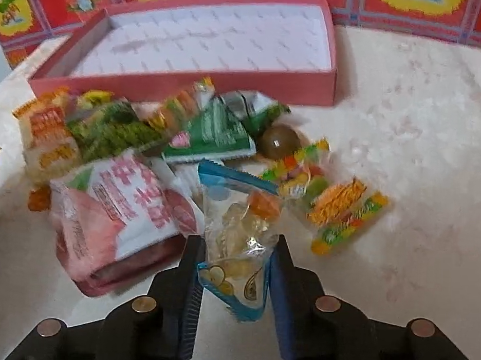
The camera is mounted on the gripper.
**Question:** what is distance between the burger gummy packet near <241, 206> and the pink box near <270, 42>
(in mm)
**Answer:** 226 millimetres

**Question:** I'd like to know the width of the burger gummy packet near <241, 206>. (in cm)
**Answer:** 2.6 centimetres

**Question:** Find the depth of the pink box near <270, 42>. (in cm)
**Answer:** 29.6 centimetres

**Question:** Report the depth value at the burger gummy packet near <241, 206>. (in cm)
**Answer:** 11.8 centimetres

